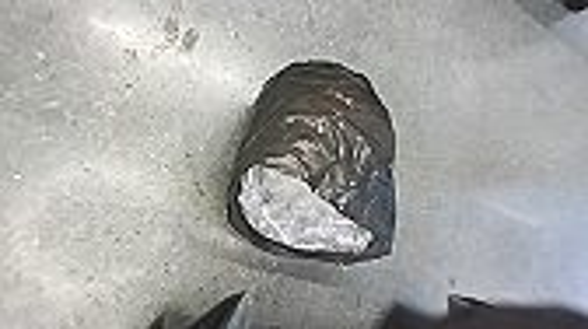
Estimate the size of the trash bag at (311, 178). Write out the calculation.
Real size ≈ 34.0 cm
Edges: (311, 64), (311, 257)
Size in pixels = 257 − 64 = 193 px
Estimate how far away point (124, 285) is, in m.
0.539
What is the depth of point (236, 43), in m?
0.672
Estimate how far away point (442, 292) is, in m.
0.847
